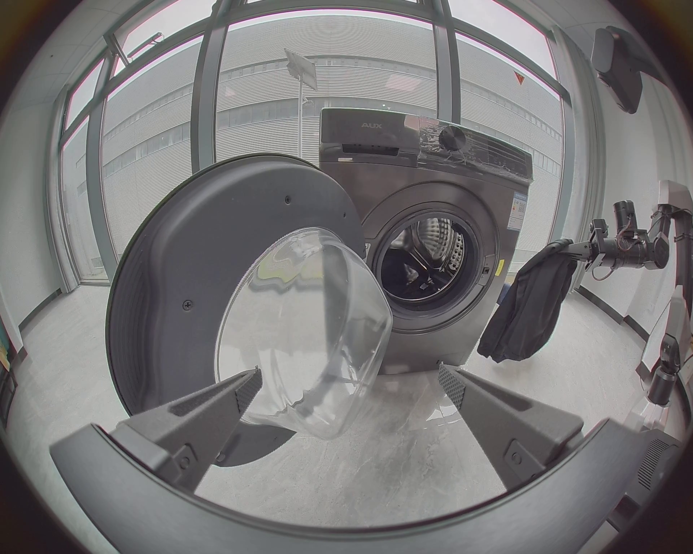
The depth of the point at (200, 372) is 4.6 inches.
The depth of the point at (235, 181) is 4.7 inches.
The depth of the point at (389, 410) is 21.3 inches.
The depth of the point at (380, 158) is 13.9 inches.
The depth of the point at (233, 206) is 4.8 inches.
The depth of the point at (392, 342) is 23.4 inches.
